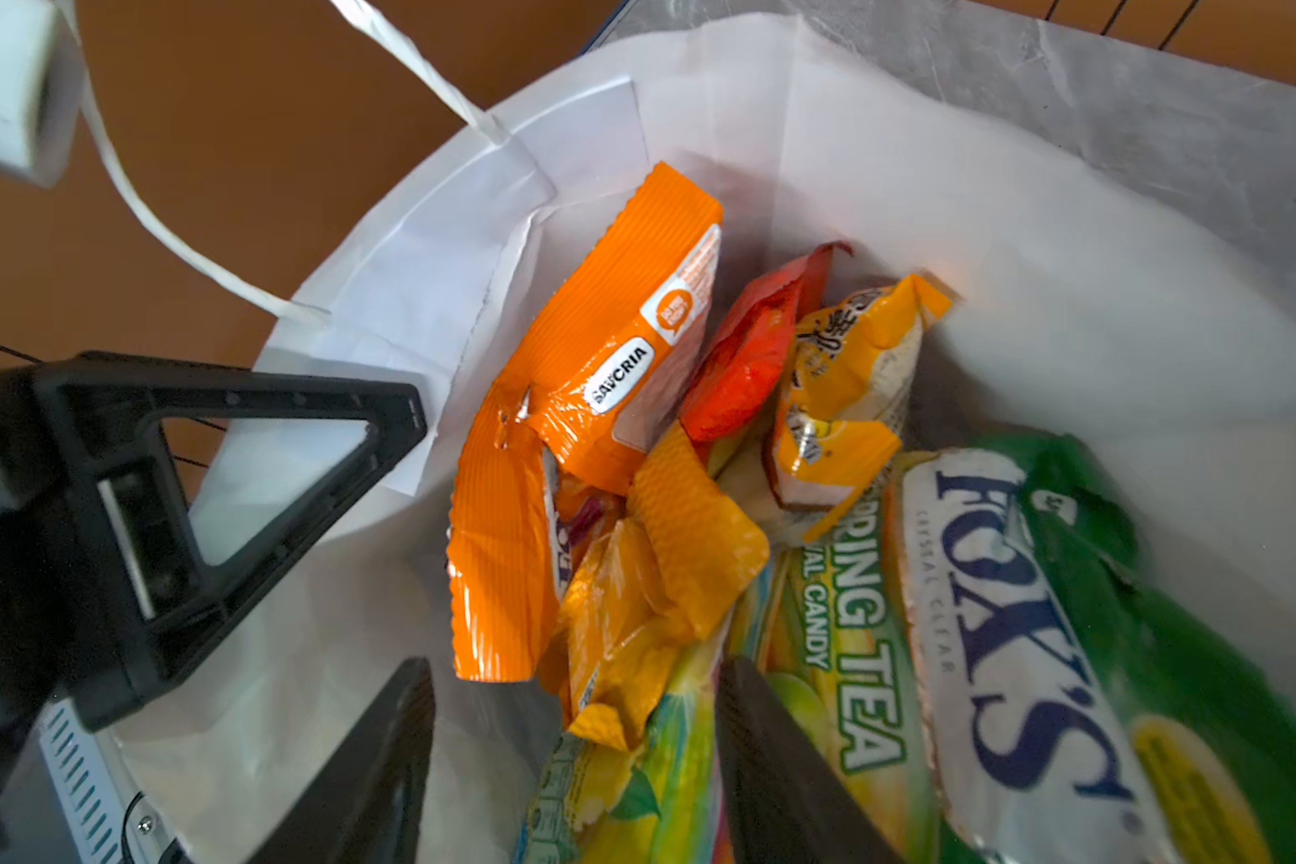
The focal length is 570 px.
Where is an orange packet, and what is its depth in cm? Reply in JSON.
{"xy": [583, 394], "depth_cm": 14.7}
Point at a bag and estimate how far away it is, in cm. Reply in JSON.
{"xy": [1116, 334], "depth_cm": 11.1}
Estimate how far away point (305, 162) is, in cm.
42.7
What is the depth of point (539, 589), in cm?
13.9
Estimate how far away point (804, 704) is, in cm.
11.8
